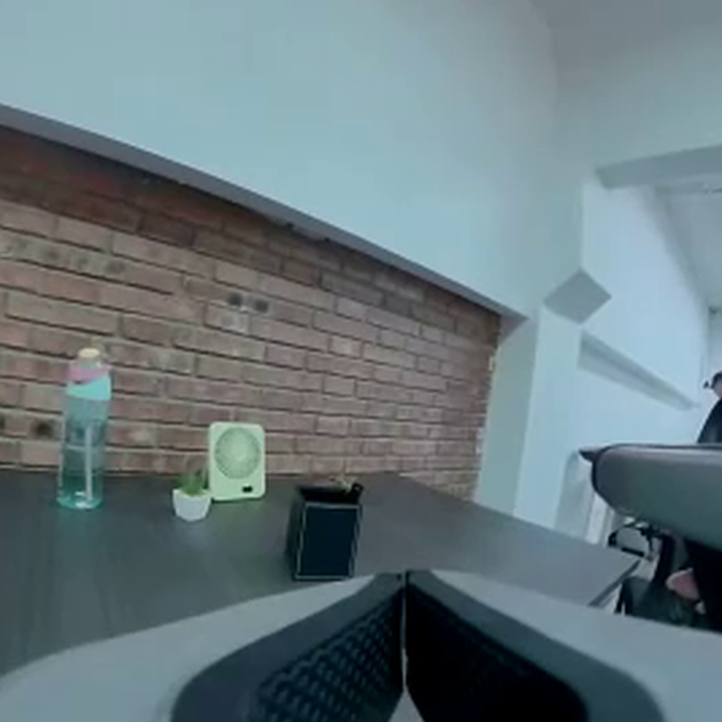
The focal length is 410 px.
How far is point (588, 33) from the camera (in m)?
1.680
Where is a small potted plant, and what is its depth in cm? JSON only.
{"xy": [190, 496], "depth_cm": 66.4}
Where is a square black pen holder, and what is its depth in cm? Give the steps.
Location: (323, 531)
Opposite edges: (287, 532), (358, 532)
Apparent size = 358 - 287 = 71 px
Physical size: about 10.0 cm
Distance from the camera = focal length * physical size / apparent size = 410 * 10.0 / 71 = 57.7 cm
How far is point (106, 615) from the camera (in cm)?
35.5
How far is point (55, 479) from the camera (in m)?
0.655
